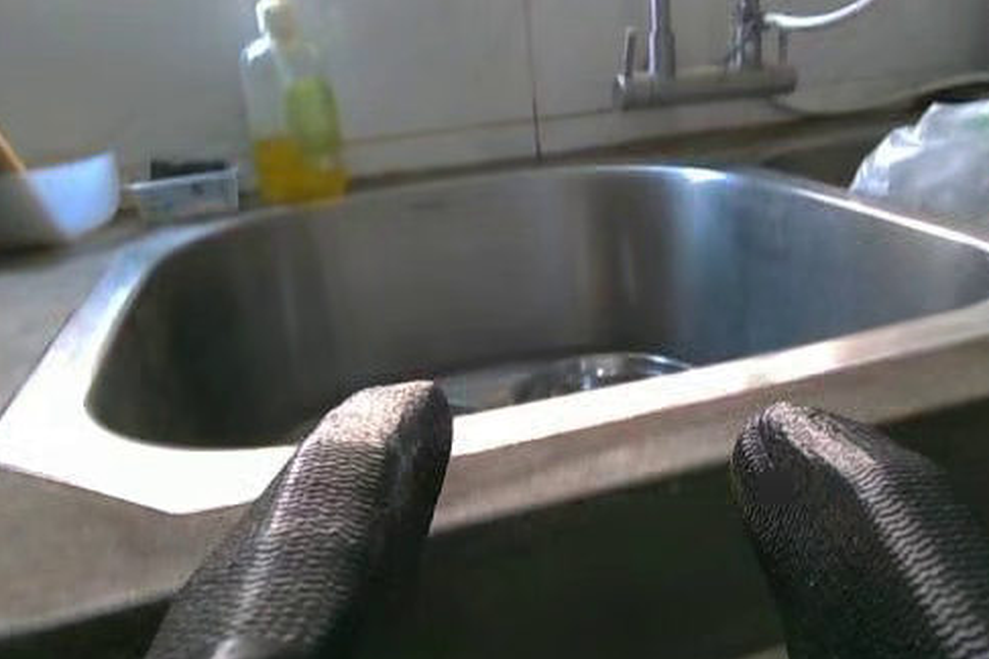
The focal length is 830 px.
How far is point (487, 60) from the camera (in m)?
0.737
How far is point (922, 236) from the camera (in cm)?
47.1
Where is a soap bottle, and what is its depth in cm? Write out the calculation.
Position in the image: (294, 118)
Edges: (243, 82), (324, 69)
Apparent span = √((324 - 243)² + (82 - 69)²) = 82 px
True span ≈ 6.2 cm
Distance = focal length × true span / apparent span = 830 × 6.2 / 82 = 62.8 cm
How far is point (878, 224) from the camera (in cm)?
50.7
